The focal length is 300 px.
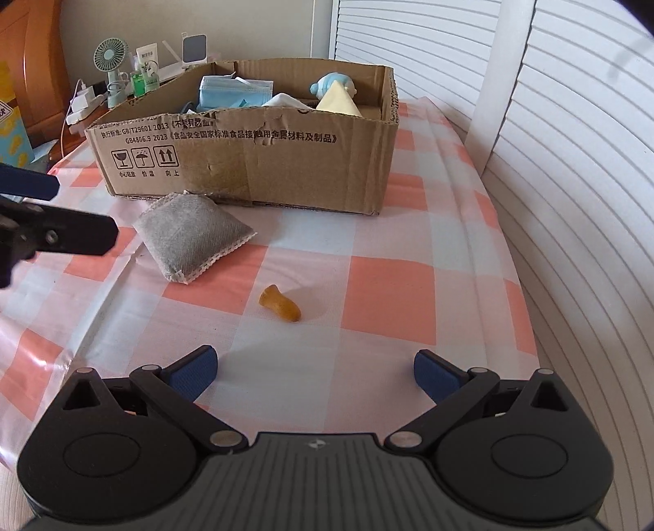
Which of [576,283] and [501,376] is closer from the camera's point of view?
[501,376]

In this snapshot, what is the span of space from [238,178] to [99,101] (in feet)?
2.786

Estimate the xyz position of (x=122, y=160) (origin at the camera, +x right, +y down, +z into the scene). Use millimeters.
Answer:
(-164, -101, 205)

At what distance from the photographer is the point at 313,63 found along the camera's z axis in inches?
12.97

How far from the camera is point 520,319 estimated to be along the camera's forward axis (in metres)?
0.168

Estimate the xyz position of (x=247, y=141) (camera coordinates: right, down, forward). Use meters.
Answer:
(-0.046, -0.092, 0.183)

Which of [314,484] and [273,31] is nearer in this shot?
[314,484]

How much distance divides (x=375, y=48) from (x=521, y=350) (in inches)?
28.63

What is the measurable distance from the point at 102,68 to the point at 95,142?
2.281ft

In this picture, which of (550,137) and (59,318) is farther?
(550,137)

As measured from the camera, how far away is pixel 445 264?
19.4 centimetres

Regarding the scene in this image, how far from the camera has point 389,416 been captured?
0.132 metres

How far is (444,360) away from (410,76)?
58.0 centimetres

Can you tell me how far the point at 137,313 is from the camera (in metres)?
0.165

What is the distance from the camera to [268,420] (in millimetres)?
130

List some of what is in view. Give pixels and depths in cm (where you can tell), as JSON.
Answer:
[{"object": "small fan", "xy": [110, 56]}, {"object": "cardboard box", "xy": [287, 172], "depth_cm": 19.9}, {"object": "grey fabric pouch", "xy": [189, 237], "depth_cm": 18.6}]

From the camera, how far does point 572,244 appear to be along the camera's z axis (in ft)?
0.743

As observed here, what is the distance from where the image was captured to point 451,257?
0.199m
